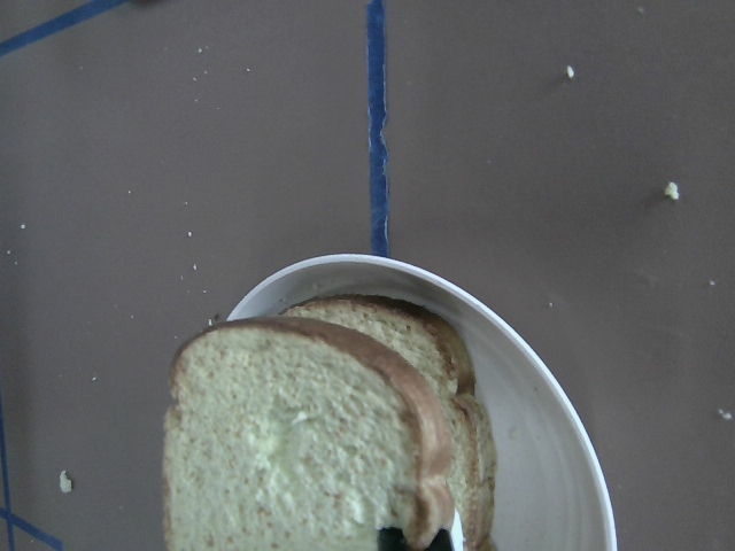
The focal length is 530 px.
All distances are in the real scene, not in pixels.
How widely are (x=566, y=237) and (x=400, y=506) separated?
0.115 meters

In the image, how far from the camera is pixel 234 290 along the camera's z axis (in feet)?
0.959

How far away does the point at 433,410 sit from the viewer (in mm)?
150

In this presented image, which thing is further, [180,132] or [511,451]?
[180,132]

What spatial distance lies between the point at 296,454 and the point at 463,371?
78 millimetres

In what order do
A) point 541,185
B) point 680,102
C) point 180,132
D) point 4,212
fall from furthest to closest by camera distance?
1. point 4,212
2. point 180,132
3. point 541,185
4. point 680,102

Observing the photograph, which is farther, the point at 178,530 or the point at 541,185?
the point at 541,185

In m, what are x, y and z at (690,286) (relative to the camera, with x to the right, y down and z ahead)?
(0.108, 0.004, 0.178)

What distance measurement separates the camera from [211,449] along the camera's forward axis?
16.8cm

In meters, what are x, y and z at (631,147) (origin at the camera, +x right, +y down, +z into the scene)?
(0.091, -0.044, 0.184)

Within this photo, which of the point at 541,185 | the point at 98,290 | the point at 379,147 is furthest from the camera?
the point at 98,290

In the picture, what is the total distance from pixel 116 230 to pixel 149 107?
0.083 m

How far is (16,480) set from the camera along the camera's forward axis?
1.479 feet

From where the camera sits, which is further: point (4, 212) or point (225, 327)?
point (4, 212)

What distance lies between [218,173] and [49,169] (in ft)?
0.569

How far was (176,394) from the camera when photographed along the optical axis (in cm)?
17.6

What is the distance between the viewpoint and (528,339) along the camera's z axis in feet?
0.683

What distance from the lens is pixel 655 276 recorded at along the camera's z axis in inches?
7.23

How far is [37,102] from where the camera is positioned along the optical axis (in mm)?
382

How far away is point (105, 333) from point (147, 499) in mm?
115

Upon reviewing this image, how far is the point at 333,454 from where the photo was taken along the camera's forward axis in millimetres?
149

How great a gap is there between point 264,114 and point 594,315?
182 mm

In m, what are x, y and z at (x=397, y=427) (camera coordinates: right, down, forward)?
(0.008, 0.042, 0.143)
